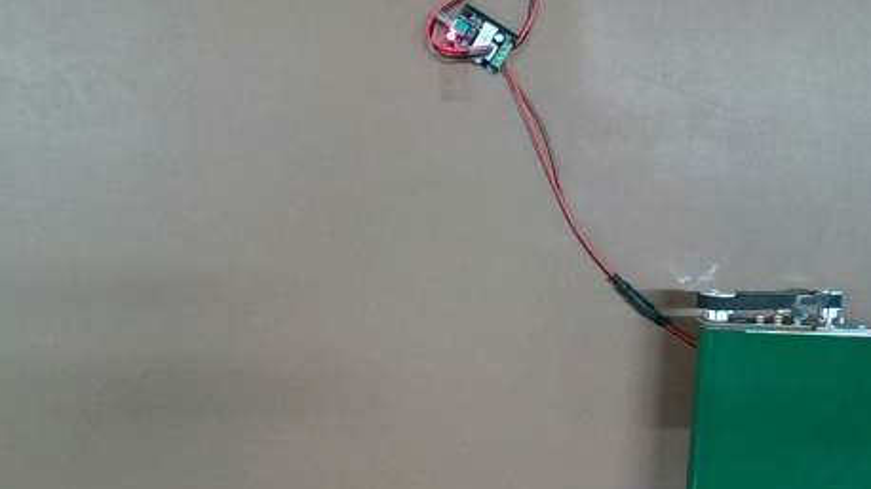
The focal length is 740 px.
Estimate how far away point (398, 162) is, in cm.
59.2
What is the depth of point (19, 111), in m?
0.582
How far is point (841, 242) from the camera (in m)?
0.606
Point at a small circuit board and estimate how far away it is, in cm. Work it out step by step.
Pixel: (472, 31)
Edges: (453, 20), (509, 57)
Apparent size = √((509 - 453)² + (57 - 20)²) = 67 px
Actual size ≈ 5.2 cm
Distance from the camera = focal length × actual size / apparent size = 740 × 5.2 / 67 = 57.4 cm
